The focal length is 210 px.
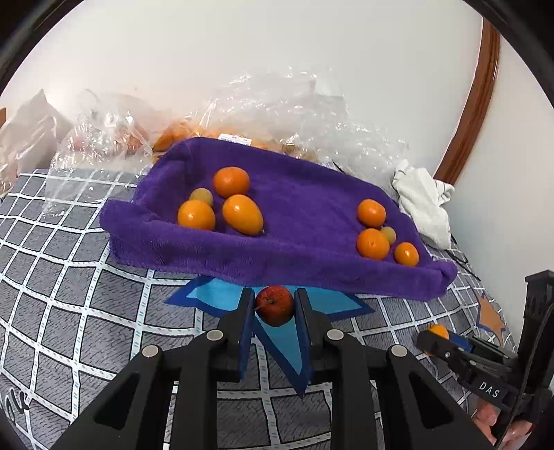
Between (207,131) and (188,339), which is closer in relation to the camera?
(188,339)

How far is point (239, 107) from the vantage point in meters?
0.329

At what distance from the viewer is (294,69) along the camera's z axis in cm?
32.8

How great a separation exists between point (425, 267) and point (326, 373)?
0.229m

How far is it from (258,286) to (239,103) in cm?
33.0

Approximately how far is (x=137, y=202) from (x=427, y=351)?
0.280 m

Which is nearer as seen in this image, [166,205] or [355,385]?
[355,385]

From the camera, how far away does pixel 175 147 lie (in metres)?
0.202

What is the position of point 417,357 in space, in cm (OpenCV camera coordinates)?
(13.9, 11.3, 14.8)

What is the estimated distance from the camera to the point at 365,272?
0.176 m

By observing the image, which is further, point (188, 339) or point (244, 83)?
point (244, 83)

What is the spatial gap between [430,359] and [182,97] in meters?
0.560

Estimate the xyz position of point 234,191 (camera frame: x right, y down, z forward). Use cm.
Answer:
(-4.2, -5.2, 22.3)

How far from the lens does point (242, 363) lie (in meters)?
0.070

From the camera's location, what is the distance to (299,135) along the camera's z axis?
37.5cm

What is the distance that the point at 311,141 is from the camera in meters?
0.369

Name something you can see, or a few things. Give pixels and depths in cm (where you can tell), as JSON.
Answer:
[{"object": "small red fruit", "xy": [274, 305], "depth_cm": 10.4}, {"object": "checked bedspread", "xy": [69, 294]}]

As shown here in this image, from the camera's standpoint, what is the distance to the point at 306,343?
0.249ft
